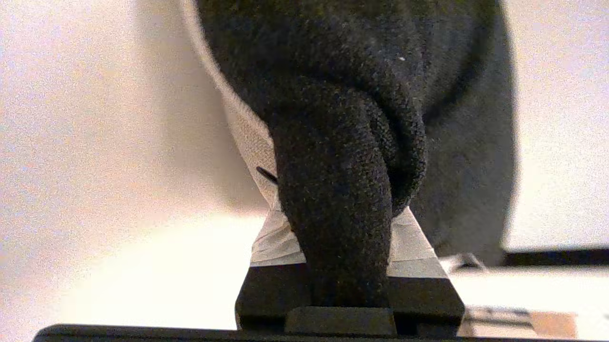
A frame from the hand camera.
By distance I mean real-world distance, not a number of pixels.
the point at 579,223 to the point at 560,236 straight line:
0.031 m
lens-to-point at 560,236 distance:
0.475 m
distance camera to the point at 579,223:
0.461 m
